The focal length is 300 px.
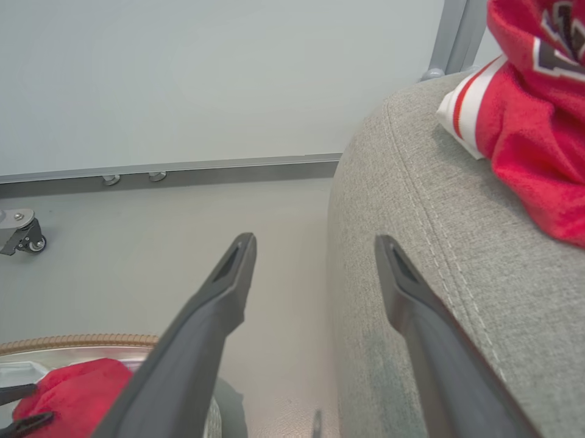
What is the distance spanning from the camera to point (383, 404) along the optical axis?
0.459 feet

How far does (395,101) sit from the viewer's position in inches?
9.36

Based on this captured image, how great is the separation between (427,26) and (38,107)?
0.652 metres

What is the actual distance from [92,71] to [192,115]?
6.31 inches

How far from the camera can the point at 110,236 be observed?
59.3cm

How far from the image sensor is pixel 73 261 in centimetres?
55.8

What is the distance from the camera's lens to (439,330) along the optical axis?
2.60 inches

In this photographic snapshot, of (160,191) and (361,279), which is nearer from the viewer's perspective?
(361,279)

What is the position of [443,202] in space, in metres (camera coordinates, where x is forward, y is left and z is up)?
(0.154, -0.080, 0.008)

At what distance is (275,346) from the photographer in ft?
1.412

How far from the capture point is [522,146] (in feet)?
0.406

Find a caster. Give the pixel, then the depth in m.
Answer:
(27, 240), 0.548 m

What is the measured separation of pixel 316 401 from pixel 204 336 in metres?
0.376

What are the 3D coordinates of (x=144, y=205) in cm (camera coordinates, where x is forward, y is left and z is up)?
(64.5, 31.5, 2.9)

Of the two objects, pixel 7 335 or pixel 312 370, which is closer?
pixel 312 370

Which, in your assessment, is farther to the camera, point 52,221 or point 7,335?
point 52,221

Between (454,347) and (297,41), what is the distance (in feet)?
1.597

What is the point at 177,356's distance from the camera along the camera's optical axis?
0.066m

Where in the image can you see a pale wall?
(158,73)
